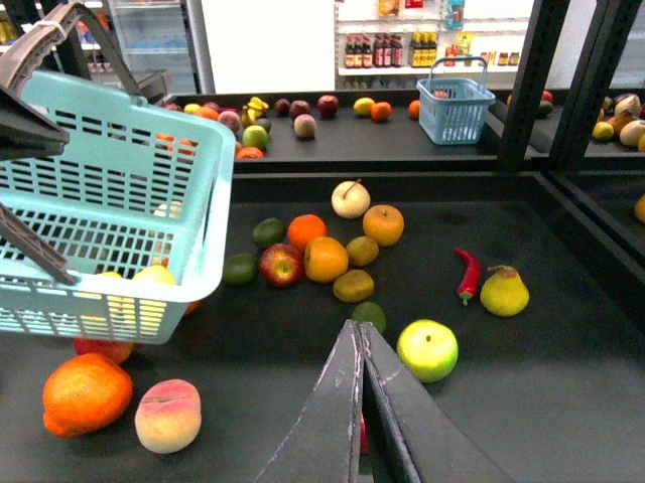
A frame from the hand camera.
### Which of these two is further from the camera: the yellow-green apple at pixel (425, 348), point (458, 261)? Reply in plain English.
I'd go with point (458, 261).

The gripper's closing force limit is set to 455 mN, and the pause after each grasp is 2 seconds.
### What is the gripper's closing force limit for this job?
455 mN.

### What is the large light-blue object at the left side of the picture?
A plastic basket.

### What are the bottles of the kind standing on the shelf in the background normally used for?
They are normally used for holding liquids.

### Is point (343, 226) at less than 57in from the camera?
Yes

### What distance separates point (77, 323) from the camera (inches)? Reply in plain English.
Close to 18in.

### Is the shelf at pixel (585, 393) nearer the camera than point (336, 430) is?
No

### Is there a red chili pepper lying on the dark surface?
Yes, there is.

